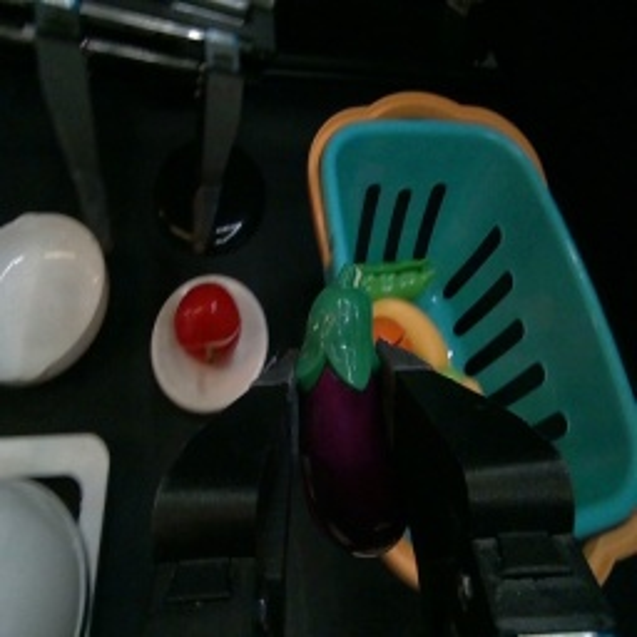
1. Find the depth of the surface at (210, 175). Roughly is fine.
I'd estimate 23 cm.
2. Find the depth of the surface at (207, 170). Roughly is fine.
I'd estimate 23 cm.
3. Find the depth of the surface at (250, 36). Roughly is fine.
I'd estimate 24 cm.
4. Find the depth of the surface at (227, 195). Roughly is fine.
I'd estimate 41 cm.
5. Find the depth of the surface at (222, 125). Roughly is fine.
I'd estimate 23 cm.
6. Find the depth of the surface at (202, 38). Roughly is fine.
I'd estimate 22 cm.
